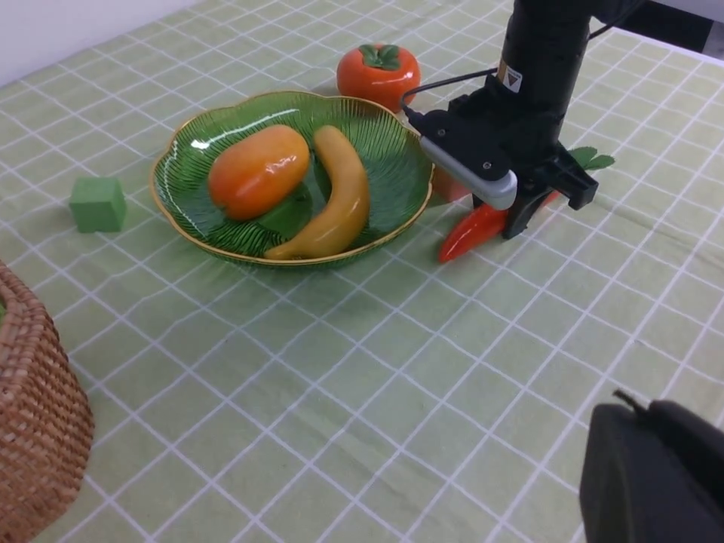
Q: Of the two, the spot at pixel [360, 173] and the spot at pixel [477, 385], which is closest to the camera? Reply in plain English.
A: The spot at pixel [477, 385] is nearer.
Q: Camera distance of the spot at pixel [80, 470] (millimetres)? Reply in plain English.
A: It's 436mm away.
Q: For this image, determine the depth of the spot at pixel [703, 298]. Measure in millimetres. Reply in plain English.
A: Estimated at 574mm.
Q: Please determine whether the spot at pixel [179, 249] is closer to the camera than the spot at pixel [624, 93]. Yes or no?
A: Yes.
Q: Depth reading at the spot at pixel [43, 216] (millimetres)? Reply in plain English.
A: I'd say 637mm.
Q: Estimate the real-world distance between the spot at pixel [80, 470] and the spot at pixel [477, 385]. Measure in millimetres. Reply in plain English.
A: That's roughly 277mm.
Q: Measure the spot at pixel [624, 93] to the spot at pixel [179, 249], straight line. Measure in millimetres. Reply in plain English.
A: I'd say 565mm.
